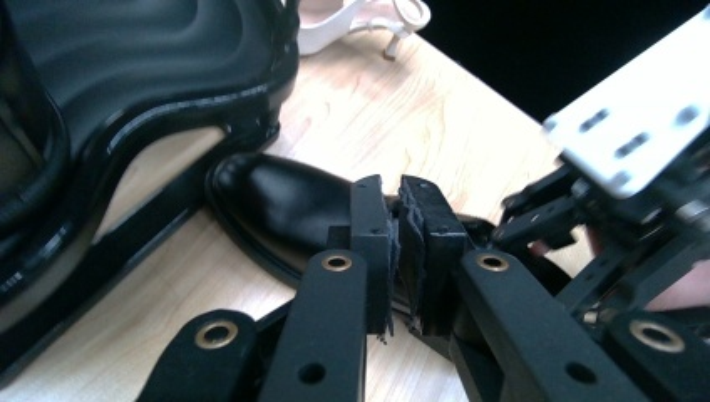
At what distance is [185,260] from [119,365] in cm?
7.5

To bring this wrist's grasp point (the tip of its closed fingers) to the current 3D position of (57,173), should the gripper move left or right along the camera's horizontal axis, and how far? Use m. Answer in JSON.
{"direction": "left", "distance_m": 0.133}

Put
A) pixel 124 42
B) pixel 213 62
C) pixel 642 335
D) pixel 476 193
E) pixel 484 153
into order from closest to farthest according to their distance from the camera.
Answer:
pixel 642 335 → pixel 124 42 → pixel 213 62 → pixel 476 193 → pixel 484 153

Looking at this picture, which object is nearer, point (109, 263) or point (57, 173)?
point (57, 173)

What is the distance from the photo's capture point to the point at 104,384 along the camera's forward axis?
8.42 inches

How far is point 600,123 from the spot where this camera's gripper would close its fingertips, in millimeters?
113

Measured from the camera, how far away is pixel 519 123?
490mm

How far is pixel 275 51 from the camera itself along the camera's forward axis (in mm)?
247

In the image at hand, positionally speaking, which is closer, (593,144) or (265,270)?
(593,144)

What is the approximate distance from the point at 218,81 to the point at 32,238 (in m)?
0.12

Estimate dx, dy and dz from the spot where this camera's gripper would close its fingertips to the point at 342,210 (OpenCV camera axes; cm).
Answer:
(-1.9, 0.1, 14.8)

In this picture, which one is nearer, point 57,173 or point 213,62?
point 57,173

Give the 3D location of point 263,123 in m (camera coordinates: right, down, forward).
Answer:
(-0.080, -0.069, 0.324)

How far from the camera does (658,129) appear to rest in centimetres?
14.1

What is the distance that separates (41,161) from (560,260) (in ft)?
1.40

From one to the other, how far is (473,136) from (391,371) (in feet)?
0.96

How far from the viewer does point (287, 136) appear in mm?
350

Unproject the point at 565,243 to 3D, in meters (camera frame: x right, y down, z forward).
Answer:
(0.130, 0.027, 0.221)

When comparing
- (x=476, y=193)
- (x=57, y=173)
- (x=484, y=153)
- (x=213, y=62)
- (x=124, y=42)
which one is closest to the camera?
(x=57, y=173)

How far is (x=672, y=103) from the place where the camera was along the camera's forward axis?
0.14 m

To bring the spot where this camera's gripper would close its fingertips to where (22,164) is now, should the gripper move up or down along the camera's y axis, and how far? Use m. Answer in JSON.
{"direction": "up", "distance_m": 0.019}

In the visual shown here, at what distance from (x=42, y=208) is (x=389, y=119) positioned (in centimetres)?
32.5

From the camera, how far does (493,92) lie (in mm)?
506

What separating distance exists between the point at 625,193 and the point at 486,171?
28.2cm

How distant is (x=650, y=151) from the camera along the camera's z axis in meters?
0.14

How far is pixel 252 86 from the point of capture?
0.742 ft

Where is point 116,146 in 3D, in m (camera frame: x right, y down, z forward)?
(-0.115, -0.026, 0.174)
